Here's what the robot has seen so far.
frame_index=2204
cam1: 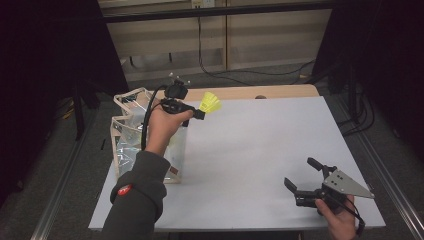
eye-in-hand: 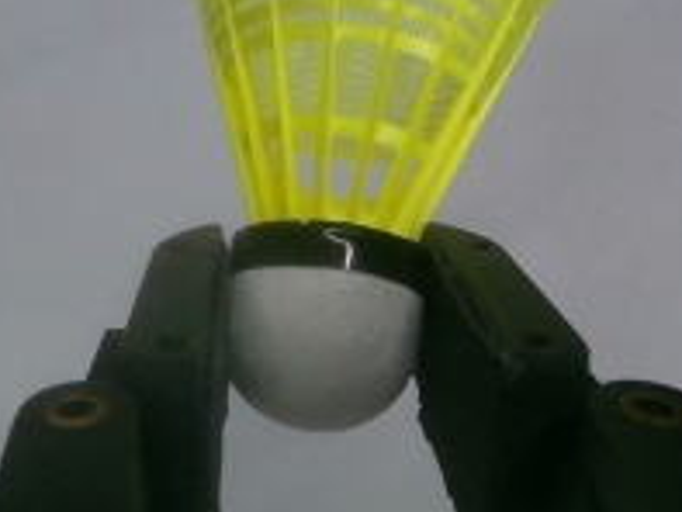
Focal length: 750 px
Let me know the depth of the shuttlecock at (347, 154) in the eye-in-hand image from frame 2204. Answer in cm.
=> 8.2 cm
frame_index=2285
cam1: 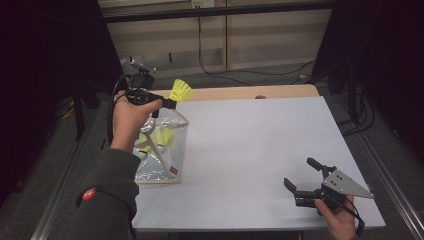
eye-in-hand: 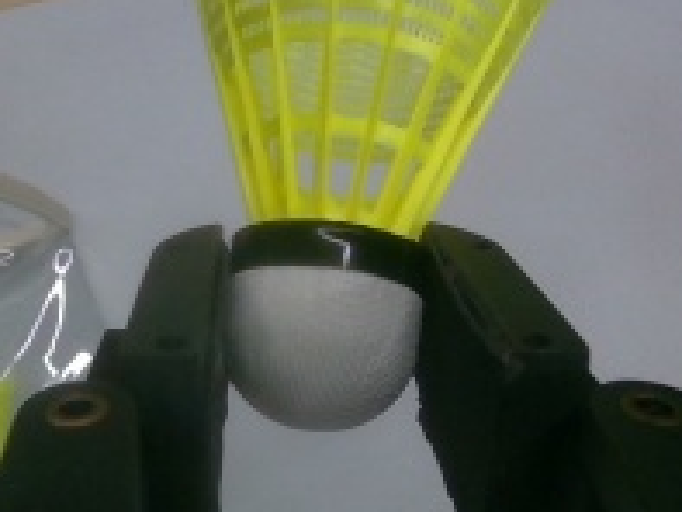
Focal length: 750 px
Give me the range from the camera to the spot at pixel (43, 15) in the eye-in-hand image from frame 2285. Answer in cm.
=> 35.2 cm
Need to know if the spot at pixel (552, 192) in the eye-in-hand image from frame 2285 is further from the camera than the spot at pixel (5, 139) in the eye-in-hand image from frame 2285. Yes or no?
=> Yes
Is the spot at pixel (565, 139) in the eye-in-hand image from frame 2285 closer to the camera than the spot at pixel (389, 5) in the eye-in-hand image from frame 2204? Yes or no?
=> No
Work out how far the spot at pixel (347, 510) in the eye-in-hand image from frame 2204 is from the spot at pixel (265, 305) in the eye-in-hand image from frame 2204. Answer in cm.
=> 20.1 cm
